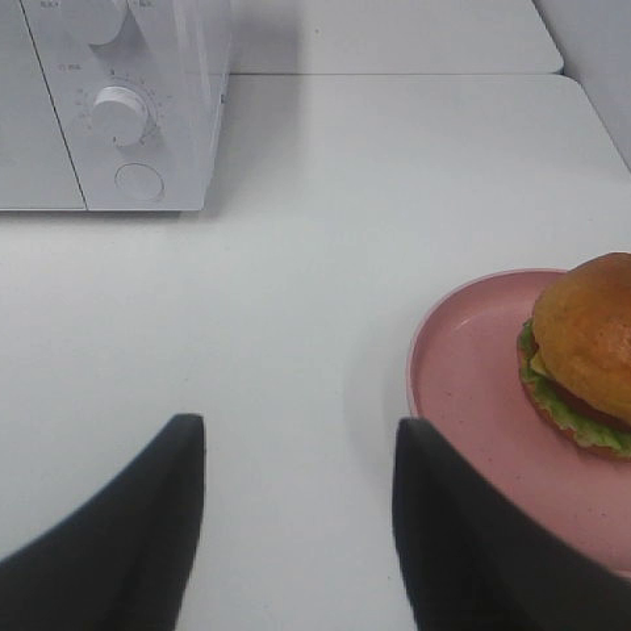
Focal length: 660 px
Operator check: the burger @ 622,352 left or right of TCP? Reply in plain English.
It's right for the burger @ 622,352.
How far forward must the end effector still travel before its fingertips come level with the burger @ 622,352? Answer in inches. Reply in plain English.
7.8 in or so.
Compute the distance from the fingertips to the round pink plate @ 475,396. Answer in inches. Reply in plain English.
My estimate: 12.2 in.
